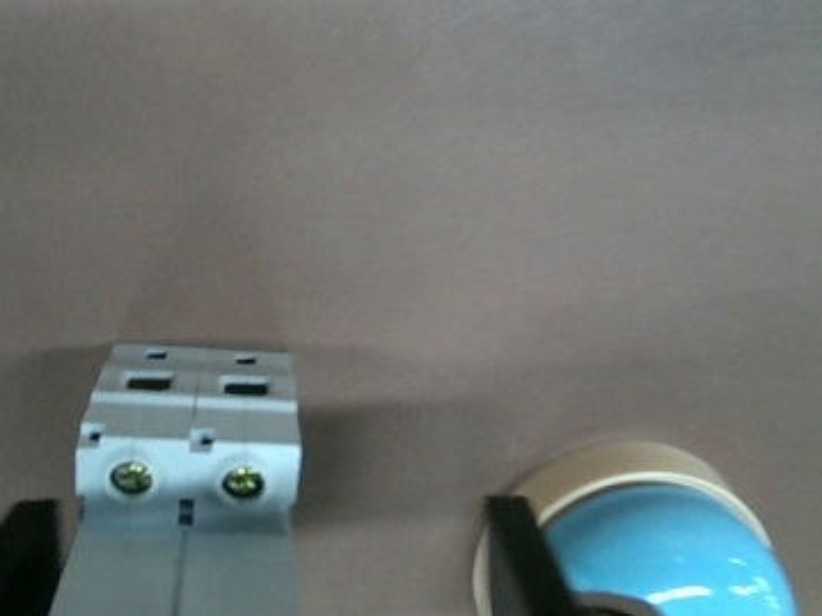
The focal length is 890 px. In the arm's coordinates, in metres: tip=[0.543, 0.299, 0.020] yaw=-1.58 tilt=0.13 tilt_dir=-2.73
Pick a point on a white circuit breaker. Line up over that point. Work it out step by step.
White circuit breaker: at (179, 571)
Where the gripper would land: (272, 527)
Gap right in the picture: about -0.014 m
Gap up in the picture: about 0.011 m (measured parallel to the ground, though from here the point appears below the landing spot)
Picture right, in the arm's axes = (cos(yaw), sin(yaw)) = (cos(-1.58), sin(-1.58)) = (-0.009, -1.000)
Picture up, in the arm's axes = (-sin(yaw), cos(yaw)) = (1.000, -0.009)
Move = gap right * picture right + gap up * picture up = -0.014 * (-0.009, -1.000) + 0.011 * (1.000, -0.009) = (0.011, 0.014) m
New position = tip + move = (0.543, 0.299) + (0.011, 0.014) = (0.554, 0.313) m
Length of the move = sqrt(0.011^2 + 0.014^2) = 0.018 m
Lined up before the move (within 0.02 m)? 0.018 < 0.02, so yes
